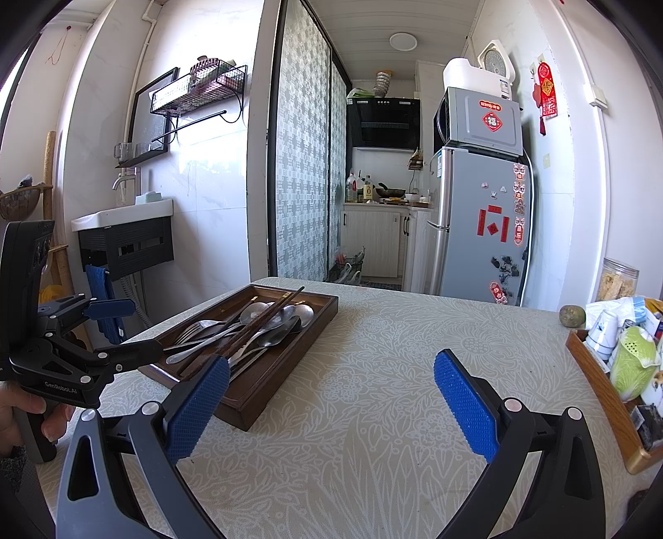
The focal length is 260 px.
In this picture, how far from the camera is the point at (397,124) in m? A rough figure will do.
Answer:
Approximately 2.2 metres.
In this picture, how far from the camera is the point at (367,217) in m? A rough figure will do.
Answer:
Approximately 2.2 metres.
In this picture, how far from the camera is the point at (366,197) in m? A rough figure will do.
Answer:
Approximately 2.3 metres.
In this picture, how far from the camera is the point at (373,253) in m? A rough figure will do.
Answer:
Approximately 2.3 metres.
In this picture, how far from the camera is the point at (238,228) in m? A rough figure will do.
Answer:
Approximately 0.8 metres.
